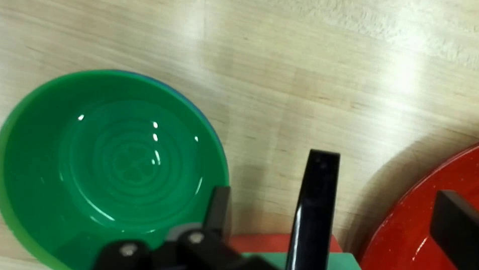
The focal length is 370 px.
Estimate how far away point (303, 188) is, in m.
0.19
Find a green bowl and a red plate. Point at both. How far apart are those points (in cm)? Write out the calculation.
Green bowl: at (109, 156), depth ≈ 23.2 cm
Red plate: at (411, 217), depth ≈ 25.0 cm
Offset in the image plane ≈ 20.2 cm
Depth offset = 25.0 - 23.2 = 1.8 cm
Straight-line distance = √(offset in the image plane² + depth offset²) = √(20.2² + 1.8²) = 20.3 cm
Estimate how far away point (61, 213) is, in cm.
22.3
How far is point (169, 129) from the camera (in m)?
0.23
